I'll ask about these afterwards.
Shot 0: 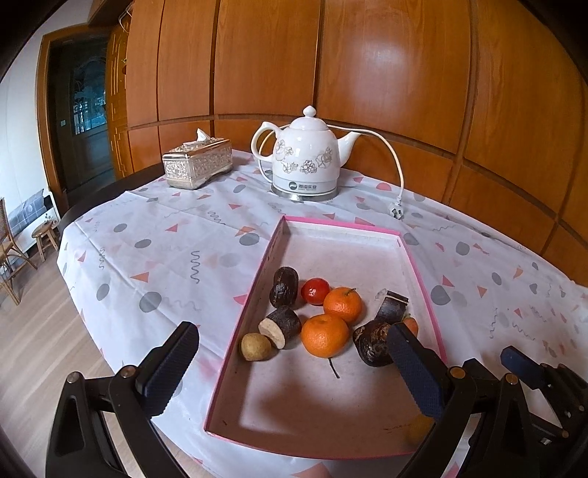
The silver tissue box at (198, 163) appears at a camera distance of 47.9 cm.
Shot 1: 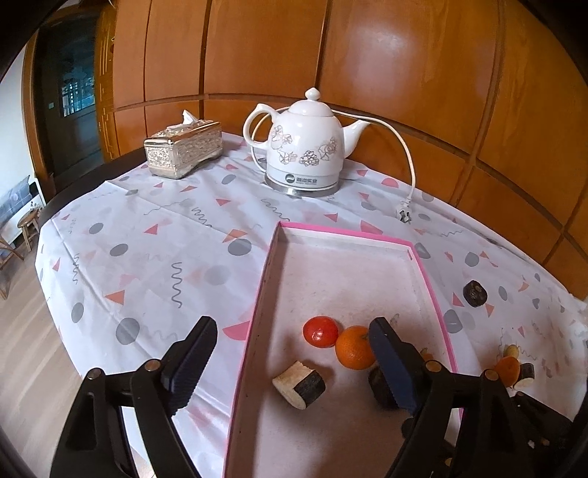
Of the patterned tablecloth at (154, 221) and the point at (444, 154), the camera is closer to the patterned tablecloth at (154, 221).
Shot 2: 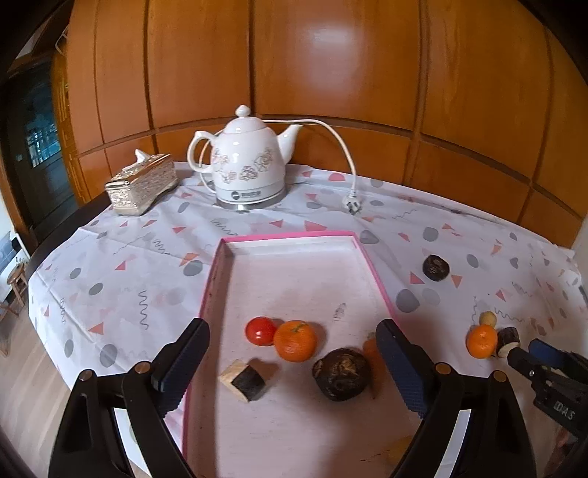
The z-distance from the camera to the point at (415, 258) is 31.3 cm.
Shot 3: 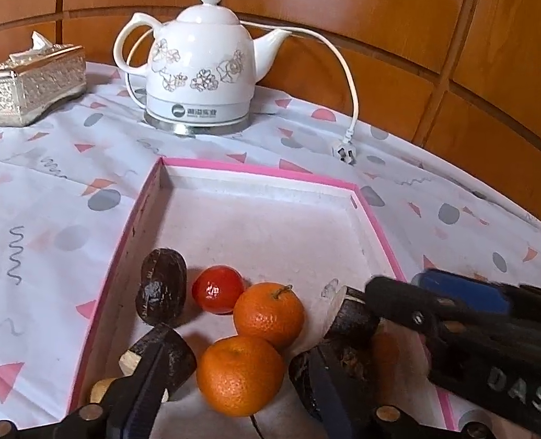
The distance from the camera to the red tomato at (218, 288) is 17.5 cm.
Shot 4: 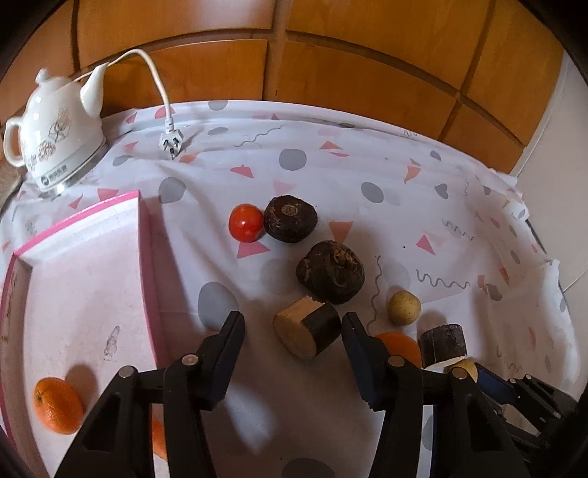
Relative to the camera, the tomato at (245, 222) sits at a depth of 16.1 cm.
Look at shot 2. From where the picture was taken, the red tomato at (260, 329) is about 19.8 cm away.
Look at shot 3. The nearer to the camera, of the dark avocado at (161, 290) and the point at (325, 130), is the dark avocado at (161, 290).
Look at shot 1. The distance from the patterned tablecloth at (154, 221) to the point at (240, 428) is 31.5 cm.
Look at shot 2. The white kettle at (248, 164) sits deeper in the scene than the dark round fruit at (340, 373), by 20.7 cm.
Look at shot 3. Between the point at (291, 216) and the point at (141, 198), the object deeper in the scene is the point at (291, 216).
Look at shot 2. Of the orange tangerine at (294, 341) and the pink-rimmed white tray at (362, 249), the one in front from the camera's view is the orange tangerine.
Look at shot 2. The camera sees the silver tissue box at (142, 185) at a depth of 41.4 cm.
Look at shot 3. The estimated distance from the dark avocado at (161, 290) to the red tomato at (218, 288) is 3.6 cm.
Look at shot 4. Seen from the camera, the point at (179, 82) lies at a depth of 25.7 cm.
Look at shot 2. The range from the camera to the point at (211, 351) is 19.9 cm.
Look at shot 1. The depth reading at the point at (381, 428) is 13.5 cm.
